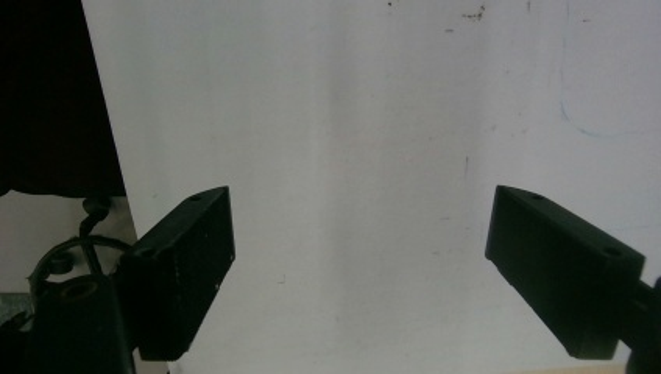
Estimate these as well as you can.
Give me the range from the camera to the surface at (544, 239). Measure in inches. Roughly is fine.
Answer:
3
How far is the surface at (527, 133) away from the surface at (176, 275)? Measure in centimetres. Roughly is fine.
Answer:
24
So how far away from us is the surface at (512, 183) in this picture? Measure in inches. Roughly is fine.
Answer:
10
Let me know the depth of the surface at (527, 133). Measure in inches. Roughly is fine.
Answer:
9
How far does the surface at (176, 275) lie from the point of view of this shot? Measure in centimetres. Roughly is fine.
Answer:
7
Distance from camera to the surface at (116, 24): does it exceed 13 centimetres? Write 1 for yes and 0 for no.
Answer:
1
